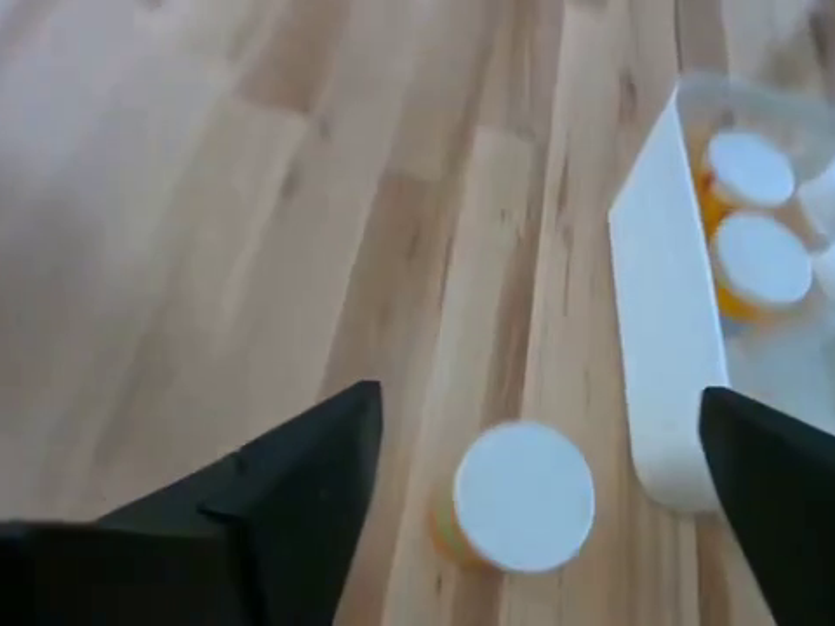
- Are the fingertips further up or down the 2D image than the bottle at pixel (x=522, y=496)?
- The fingertips are further up in the 2D image.
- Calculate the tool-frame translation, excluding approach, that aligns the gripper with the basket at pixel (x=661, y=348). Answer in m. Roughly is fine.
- It's 0.06 m right and 0.04 m down in the gripper's frame.
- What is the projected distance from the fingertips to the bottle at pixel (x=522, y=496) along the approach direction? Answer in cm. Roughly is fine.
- 5 cm along the approach axis.
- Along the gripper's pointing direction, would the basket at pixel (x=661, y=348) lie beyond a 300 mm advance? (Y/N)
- N
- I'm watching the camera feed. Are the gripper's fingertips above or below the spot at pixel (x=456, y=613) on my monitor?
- The gripper's fingertips appear above the spot at pixel (x=456, y=613) in the 2D image.
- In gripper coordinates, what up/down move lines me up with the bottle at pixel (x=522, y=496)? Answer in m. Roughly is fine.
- It's 0.06 m down.
